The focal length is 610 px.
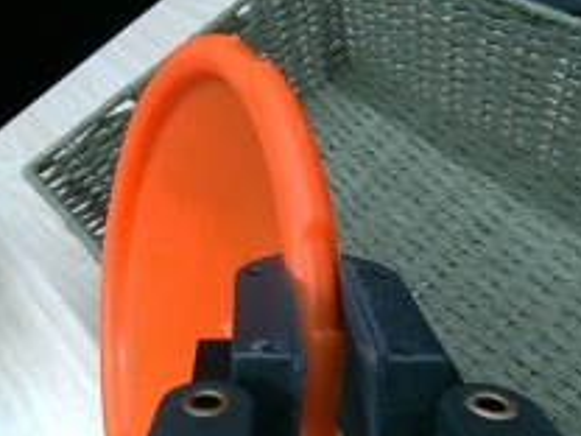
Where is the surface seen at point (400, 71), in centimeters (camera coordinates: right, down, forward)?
(8.2, -10.9, 46.9)

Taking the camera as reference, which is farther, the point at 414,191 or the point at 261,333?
the point at 414,191

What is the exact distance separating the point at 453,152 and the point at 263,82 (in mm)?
324

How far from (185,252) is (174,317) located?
0.081ft

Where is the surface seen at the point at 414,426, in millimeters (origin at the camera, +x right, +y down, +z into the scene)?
(15, 26, 75)

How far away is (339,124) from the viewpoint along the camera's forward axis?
0.478 m

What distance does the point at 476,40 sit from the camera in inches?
15.14

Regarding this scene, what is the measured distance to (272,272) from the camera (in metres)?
0.102

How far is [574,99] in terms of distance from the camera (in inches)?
14.00

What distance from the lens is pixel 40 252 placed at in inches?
19.30

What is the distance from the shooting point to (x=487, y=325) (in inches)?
14.34

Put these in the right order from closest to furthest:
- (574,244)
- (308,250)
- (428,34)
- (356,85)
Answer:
(308,250)
(574,244)
(428,34)
(356,85)

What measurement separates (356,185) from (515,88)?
12.1cm

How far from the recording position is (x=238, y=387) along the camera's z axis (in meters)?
0.075

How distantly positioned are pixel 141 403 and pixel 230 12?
0.274 m

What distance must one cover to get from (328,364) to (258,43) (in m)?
0.374

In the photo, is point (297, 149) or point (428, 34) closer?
point (297, 149)

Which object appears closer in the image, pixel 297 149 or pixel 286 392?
pixel 286 392

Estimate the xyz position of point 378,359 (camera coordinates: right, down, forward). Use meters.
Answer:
(0.011, 0.017, 0.075)

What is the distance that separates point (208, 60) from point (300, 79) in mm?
322

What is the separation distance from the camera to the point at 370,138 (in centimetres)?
46.4

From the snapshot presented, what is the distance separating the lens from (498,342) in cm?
35.7

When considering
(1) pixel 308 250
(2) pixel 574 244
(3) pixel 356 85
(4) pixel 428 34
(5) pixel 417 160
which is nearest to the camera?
(1) pixel 308 250
